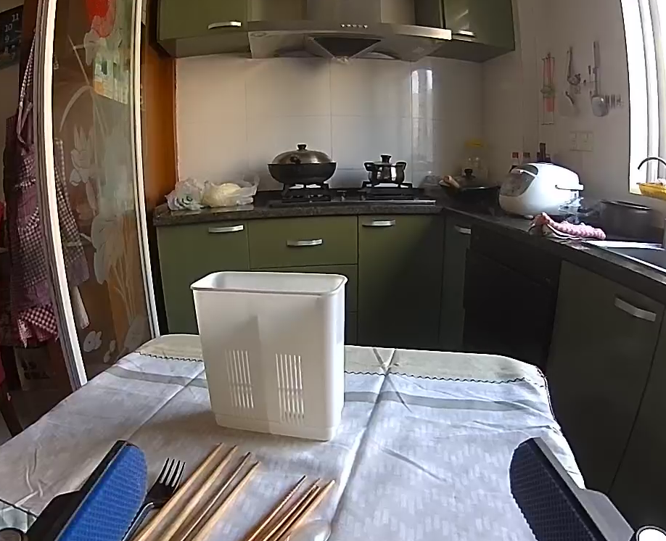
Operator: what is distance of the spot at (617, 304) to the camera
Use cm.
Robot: Roughly 86.3 cm
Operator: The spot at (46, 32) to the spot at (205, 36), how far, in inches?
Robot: Roughly 45.2 in
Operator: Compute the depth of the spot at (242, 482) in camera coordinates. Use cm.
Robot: Roughly 35.9 cm
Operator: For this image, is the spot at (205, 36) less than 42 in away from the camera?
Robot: No
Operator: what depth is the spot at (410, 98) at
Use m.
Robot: Roughly 2.361 m
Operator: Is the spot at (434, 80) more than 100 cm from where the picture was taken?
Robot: Yes
